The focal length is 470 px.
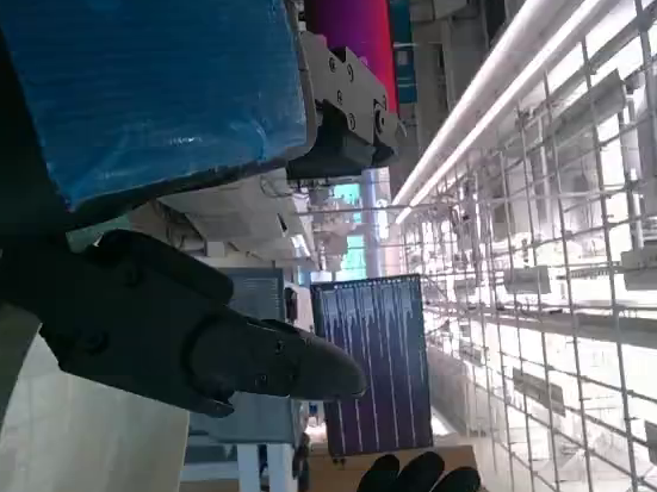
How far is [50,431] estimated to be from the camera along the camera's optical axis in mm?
299

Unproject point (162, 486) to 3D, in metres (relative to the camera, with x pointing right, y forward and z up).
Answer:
(-0.141, 0.384, -0.204)

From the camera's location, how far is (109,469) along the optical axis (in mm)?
376

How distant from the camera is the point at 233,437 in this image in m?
1.33

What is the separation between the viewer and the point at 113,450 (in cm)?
39.0

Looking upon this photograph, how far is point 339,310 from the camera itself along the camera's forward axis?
161.7 cm

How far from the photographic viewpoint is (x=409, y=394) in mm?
1548

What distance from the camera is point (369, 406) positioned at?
5.093 feet

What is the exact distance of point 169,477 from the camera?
39.0 centimetres

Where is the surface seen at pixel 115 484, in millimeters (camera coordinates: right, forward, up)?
(-178, 377, -199)

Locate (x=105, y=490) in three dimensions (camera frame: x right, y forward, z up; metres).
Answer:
(-0.182, 0.367, -0.199)

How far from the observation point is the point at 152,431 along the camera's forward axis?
0.41m
